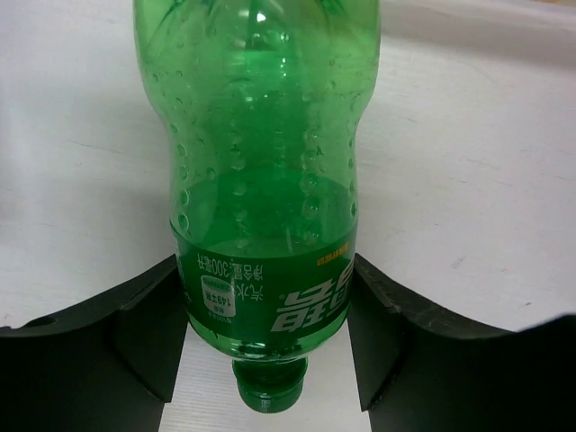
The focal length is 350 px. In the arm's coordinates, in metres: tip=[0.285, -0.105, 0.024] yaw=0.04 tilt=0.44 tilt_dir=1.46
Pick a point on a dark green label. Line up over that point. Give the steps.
Dark green label: at (265, 301)
Spot straight below the gripper: (268, 259)
Offset right in the image ≈ -0.002 m
Offset up in the image ≈ 0.015 m (measured in the arm's xy plane; from this camera angle, the point appears below the landing spot)
Image right, in the arm's axes = (cos(yaw), sin(yaw)) = (cos(0.04), sin(0.04)) = (0.999, 0.040)
Image up, in the arm's axes = (-sin(yaw), cos(yaw)) = (-0.040, 0.999)
Move = offset right × image right + offset up × image up = -0.002 × (0.999, 0.040) + 0.015 × (-0.040, 0.999) = (-0.003, 0.015) m
Target = tip + move = (0.285, -0.105) + (-0.003, 0.015) = (0.282, -0.090) m
Length of the move = √((-0.003)² + 0.015²) = 0.015 m
Lined up already (within 0.02 m)? 0.015 < 0.02, so yes
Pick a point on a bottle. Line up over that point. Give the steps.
Bottle: at (258, 85)
Spot straight below the gripper: (268, 259)
Offset right in the image ≈ -0.002 m
Offset up in the image ≈ 0.072 m
Image right, in the arm's axes = (cos(yaw), sin(yaw)) = (cos(0.04), sin(0.04)) = (0.999, 0.040)
Image up, in the arm's axes = (-sin(yaw), cos(yaw)) = (-0.040, 0.999)
Move = offset right × image right + offset up × image up = -0.002 × (0.999, 0.040) + 0.072 × (-0.040, 0.999) = (-0.005, 0.072) m
Target = tip + move = (0.285, -0.105) + (-0.005, 0.072) = (0.280, -0.033) m
Length of the move = √((-0.005)² + 0.072²) = 0.072 m
Lined up already (within 0.02 m)? 0.072 ≥ 0.02, so no
